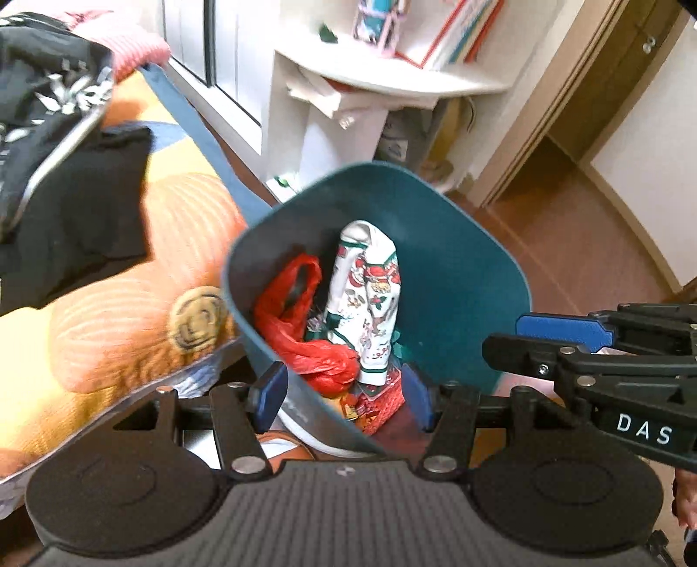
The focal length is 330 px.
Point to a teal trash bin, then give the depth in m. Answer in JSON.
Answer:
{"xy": [471, 271], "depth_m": 0.321}

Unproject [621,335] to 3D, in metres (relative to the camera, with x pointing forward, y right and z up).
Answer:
(0.128, 0.148, -0.022)

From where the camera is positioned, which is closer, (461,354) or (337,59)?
(461,354)

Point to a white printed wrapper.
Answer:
(370,305)

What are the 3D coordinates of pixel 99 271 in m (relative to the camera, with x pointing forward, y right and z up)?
(0.244, -0.232, 0.021)

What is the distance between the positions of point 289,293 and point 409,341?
207mm

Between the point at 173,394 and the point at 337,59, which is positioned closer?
the point at 173,394

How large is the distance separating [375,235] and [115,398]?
0.333m

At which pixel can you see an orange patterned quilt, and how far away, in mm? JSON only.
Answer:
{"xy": [131, 305], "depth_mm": 252}

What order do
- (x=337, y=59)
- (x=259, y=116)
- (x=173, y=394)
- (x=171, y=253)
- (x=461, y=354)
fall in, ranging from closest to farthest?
(x=173, y=394) < (x=171, y=253) < (x=461, y=354) < (x=337, y=59) < (x=259, y=116)

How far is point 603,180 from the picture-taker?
1362 millimetres

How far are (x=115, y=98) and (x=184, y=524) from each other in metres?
0.588

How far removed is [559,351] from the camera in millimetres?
106

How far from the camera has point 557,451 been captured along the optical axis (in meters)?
0.054

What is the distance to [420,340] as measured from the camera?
1.478ft

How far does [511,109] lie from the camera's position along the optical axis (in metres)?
0.702

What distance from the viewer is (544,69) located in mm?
557

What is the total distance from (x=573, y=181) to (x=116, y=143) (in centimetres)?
184.5

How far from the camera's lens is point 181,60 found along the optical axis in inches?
36.70

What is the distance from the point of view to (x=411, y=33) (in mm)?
494

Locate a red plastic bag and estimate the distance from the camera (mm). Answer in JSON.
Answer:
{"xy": [301, 323], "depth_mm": 386}
